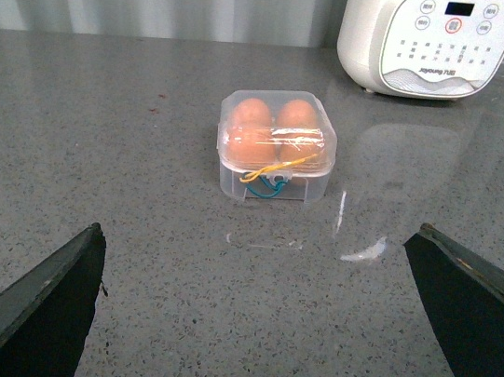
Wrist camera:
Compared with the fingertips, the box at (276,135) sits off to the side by 0.035 m to the right.
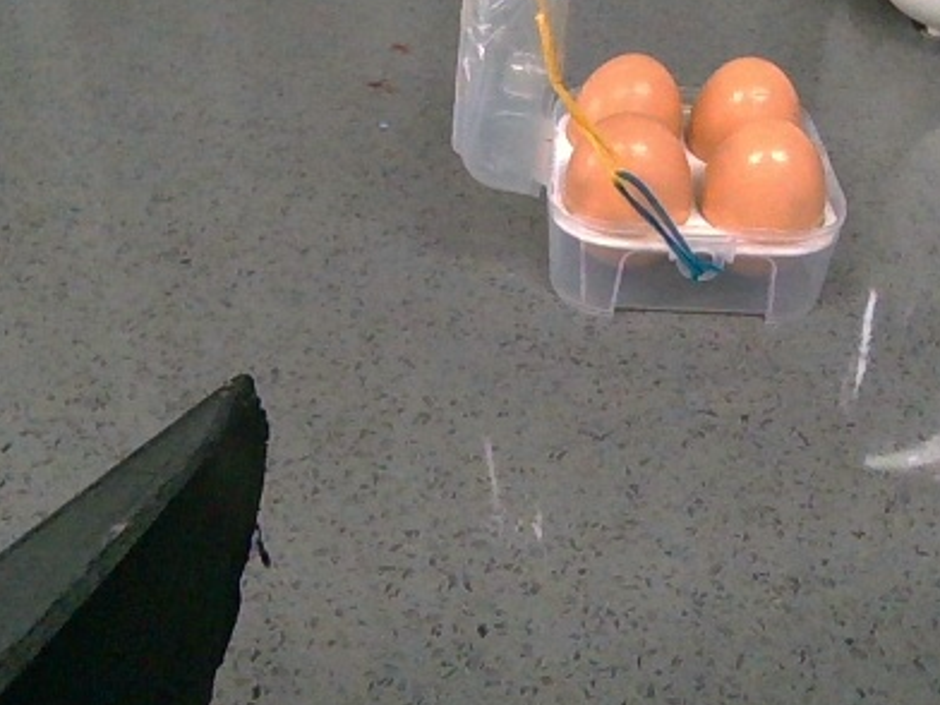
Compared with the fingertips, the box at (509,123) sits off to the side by 0.027 m to the left.
